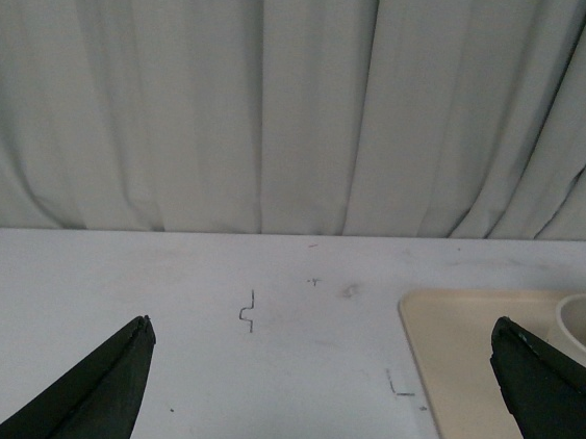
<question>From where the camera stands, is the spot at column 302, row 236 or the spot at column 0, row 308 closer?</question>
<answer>spot at column 0, row 308</answer>
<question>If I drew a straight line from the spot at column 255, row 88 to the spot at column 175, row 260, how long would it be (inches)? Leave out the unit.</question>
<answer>9.8</answer>
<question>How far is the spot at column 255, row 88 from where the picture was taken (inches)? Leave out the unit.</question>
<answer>19.0</answer>
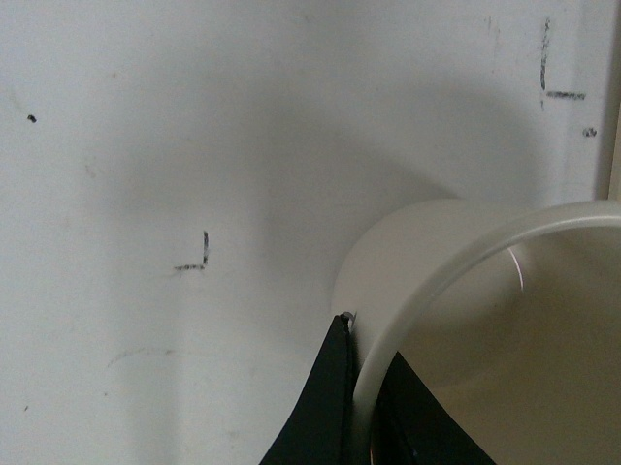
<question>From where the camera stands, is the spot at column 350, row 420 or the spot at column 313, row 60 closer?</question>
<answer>spot at column 350, row 420</answer>
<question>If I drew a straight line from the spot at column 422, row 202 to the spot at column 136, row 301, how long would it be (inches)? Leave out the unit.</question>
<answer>4.7</answer>
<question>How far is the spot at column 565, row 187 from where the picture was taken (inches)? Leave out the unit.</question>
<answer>6.3</answer>
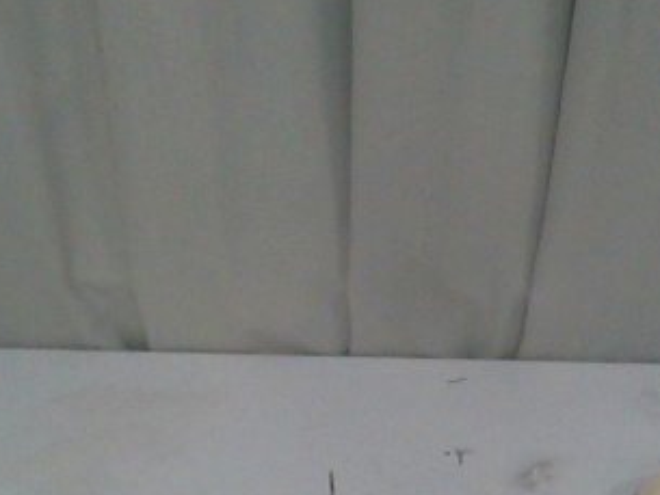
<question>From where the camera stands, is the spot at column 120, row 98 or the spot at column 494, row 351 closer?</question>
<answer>spot at column 120, row 98</answer>
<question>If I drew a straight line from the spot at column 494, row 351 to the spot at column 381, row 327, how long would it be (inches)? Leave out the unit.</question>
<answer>3.3</answer>
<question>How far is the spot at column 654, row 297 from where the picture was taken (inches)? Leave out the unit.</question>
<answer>22.2</answer>
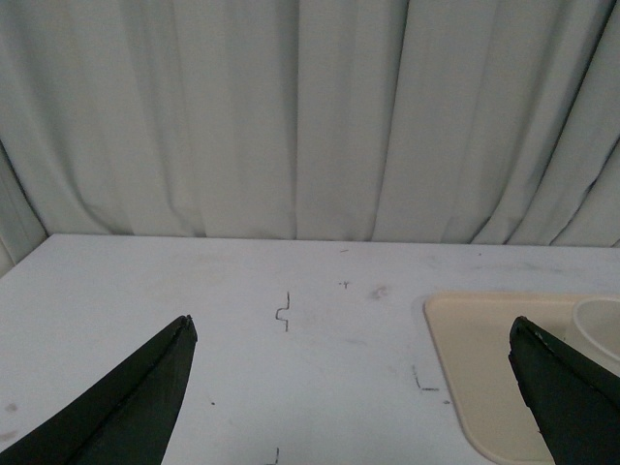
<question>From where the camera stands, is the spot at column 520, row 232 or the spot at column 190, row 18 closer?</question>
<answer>spot at column 190, row 18</answer>
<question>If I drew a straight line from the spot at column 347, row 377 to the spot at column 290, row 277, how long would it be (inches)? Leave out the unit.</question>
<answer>7.2</answer>
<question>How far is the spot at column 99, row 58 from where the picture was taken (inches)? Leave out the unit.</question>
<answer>17.5</answer>
